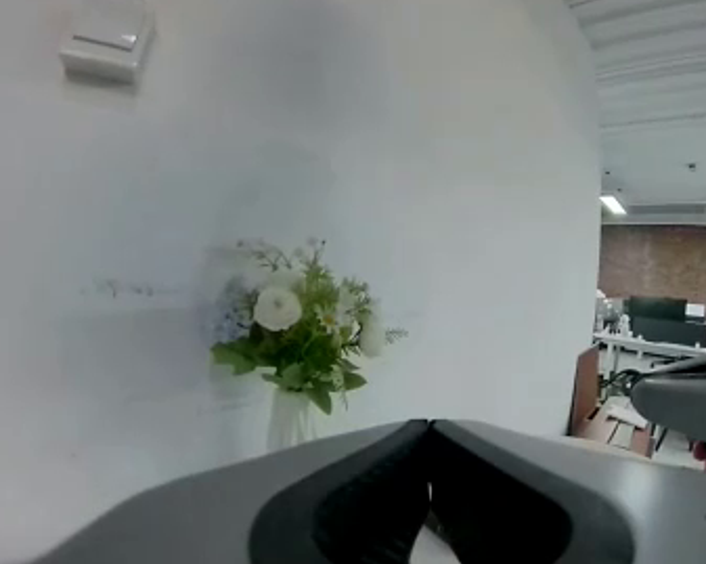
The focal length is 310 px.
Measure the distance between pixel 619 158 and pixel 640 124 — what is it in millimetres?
910

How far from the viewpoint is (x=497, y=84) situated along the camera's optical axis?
694 millimetres

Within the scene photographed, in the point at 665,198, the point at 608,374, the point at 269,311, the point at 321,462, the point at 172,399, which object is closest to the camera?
the point at 321,462

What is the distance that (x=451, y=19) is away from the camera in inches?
22.60

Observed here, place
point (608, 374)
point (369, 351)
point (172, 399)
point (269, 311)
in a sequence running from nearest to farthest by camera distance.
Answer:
point (269, 311)
point (369, 351)
point (172, 399)
point (608, 374)

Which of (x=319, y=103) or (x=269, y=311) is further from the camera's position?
(x=319, y=103)

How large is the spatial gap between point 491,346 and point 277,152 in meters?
0.663

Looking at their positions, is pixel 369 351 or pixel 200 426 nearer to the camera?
pixel 369 351

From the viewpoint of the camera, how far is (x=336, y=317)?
29.0cm

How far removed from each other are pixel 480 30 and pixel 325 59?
0.529m

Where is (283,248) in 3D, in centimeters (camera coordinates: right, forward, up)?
(-9.3, 42.8, 4.4)

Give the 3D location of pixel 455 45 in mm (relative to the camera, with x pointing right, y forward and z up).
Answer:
(211, 589, 547)

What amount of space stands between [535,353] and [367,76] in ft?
3.115

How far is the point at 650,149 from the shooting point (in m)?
2.283

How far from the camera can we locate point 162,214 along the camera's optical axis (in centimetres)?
34.2

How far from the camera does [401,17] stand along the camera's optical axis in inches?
19.41

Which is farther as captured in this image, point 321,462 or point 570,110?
point 570,110

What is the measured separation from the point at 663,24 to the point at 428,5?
1.785 meters

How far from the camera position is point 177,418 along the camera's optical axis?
0.363 meters

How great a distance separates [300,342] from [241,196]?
0.658ft

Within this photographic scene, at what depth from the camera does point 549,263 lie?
3.109 feet

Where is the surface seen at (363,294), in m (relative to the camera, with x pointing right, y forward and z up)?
(0.010, 0.313, -0.012)

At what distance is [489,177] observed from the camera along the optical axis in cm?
69.3
